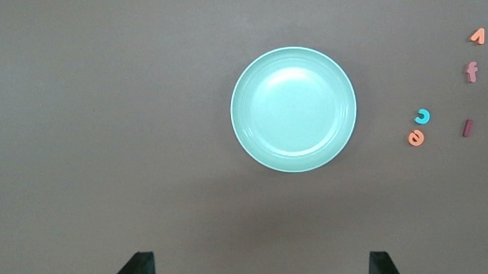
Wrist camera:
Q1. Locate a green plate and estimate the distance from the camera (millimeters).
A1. (293, 108), 588 millimeters

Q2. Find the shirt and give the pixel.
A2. I can't spot any shirt.

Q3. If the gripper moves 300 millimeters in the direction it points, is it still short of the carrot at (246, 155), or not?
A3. I can't spot any carrot.

